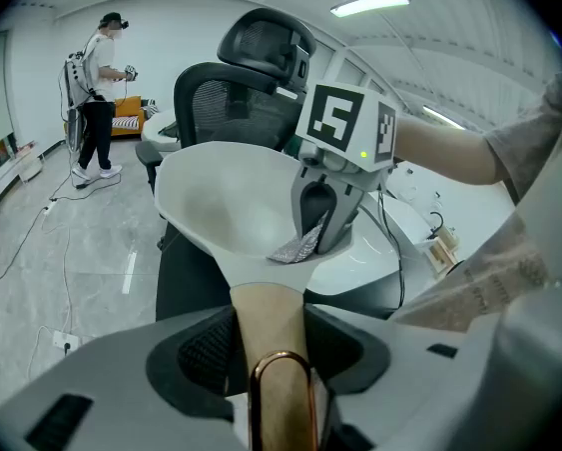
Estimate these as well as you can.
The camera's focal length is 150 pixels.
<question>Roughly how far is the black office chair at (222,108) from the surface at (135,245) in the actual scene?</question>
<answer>1146 mm</answer>
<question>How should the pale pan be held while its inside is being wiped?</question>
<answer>Firmly by the handle, kept steady</answer>
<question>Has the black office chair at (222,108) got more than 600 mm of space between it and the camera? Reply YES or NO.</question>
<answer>NO</answer>
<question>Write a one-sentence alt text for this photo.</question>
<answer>A gripper with black-and-white markers reaches into a pale pan in a bright room while a person stands in the background.</answer>
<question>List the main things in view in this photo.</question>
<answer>Pan, office chair, grippers, two people, cables</answer>
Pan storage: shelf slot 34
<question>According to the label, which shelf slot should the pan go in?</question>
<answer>The pan should go in shelf slot 34.</answer>
